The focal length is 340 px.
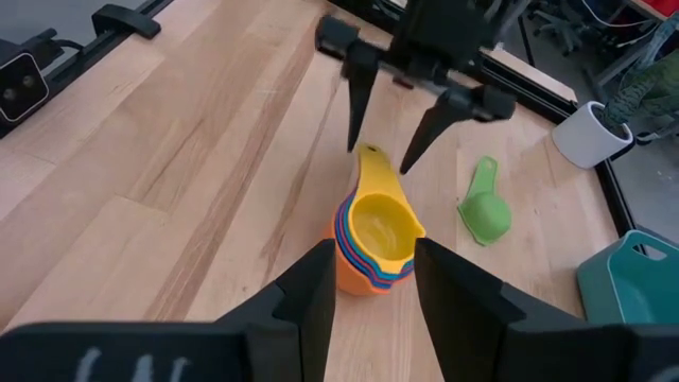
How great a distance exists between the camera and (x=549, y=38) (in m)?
3.373

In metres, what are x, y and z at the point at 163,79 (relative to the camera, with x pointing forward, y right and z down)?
(0.350, -0.181, -0.117)

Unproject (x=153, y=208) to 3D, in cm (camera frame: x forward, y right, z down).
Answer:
(27.5, -15.1, 1.3)

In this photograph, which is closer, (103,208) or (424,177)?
(103,208)

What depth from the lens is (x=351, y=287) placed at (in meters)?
0.275

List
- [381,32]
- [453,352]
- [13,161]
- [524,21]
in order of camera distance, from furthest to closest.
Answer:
1. [524,21]
2. [381,32]
3. [13,161]
4. [453,352]

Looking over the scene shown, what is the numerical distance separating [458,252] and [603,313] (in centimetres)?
16.9

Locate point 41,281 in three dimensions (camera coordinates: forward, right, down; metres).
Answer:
(0.223, -0.196, 0.058)

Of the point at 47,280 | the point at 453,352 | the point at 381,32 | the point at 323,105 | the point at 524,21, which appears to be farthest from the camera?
the point at 524,21

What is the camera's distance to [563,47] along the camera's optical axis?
3339 mm

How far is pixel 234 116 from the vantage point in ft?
1.178

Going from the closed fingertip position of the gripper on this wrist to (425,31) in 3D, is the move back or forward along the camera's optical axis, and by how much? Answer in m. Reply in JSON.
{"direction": "forward", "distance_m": 0.139}

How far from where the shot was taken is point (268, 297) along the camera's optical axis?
6.7 cm

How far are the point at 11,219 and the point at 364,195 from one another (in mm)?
252

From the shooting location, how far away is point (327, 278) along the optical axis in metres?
0.082

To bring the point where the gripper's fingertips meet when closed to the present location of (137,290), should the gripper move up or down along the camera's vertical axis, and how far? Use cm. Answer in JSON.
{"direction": "down", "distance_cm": 5.1}

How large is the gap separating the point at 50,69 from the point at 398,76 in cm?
31.3

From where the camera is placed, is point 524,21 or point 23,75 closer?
point 23,75

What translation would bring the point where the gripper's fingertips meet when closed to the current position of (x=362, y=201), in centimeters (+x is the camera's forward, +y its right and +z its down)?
(17.2, 0.7, -1.2)

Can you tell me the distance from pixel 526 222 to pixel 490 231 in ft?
0.305

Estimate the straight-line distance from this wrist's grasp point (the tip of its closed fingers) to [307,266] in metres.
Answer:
0.032

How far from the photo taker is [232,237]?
288 millimetres

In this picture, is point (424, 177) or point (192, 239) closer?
point (192, 239)

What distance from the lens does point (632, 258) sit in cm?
41.7

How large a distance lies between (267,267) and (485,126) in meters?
0.418

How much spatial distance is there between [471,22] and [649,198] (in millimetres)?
3039

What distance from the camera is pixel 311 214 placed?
0.330 meters
